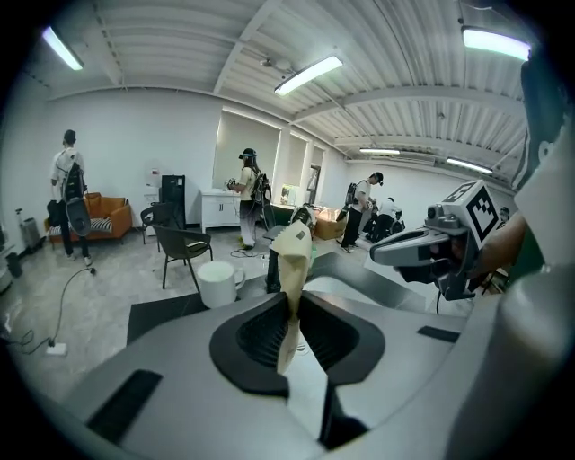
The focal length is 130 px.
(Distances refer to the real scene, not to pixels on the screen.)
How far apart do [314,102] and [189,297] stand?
134.55 inches

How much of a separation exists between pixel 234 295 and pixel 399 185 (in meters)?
5.244

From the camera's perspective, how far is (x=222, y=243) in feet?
6.888

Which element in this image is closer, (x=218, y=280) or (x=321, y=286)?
(x=218, y=280)

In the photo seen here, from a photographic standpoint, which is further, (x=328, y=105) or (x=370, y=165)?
(x=370, y=165)

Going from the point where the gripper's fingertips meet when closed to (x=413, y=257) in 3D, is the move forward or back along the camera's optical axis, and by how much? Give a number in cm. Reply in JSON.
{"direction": "forward", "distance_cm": 2.2}

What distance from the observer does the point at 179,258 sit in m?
0.986

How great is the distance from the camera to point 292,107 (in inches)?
97.42

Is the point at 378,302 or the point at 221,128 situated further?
the point at 221,128

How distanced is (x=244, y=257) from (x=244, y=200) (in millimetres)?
818

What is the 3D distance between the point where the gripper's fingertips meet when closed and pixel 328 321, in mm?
40

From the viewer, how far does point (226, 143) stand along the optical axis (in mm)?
2454

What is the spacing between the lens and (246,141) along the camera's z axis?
270.3 cm

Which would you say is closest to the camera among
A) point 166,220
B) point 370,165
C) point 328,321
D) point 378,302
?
point 328,321

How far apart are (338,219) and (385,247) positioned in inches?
122.27

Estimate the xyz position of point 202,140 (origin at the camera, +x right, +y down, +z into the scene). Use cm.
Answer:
(-165.2, -165.2, 206.3)

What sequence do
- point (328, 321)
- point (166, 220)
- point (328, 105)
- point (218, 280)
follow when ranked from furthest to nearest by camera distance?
point (328, 105)
point (166, 220)
point (218, 280)
point (328, 321)

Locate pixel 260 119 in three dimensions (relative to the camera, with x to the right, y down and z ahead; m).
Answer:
(-0.662, -2.523, 2.632)

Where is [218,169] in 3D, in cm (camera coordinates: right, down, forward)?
(-148.2, -121.6, 253.3)

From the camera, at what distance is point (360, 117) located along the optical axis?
2275 mm

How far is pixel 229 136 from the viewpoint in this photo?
242.9 cm

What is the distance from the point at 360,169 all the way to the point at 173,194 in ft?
18.325

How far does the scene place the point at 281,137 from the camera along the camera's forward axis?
3.138 meters

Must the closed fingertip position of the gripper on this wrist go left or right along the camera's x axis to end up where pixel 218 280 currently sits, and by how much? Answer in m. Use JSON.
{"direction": "left", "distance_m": 0.152}

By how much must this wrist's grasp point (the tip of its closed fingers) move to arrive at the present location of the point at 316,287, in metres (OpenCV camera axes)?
(0.082, 0.146, 0.314)

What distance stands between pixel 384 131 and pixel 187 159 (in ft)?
14.434

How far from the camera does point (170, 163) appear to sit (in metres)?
1.817
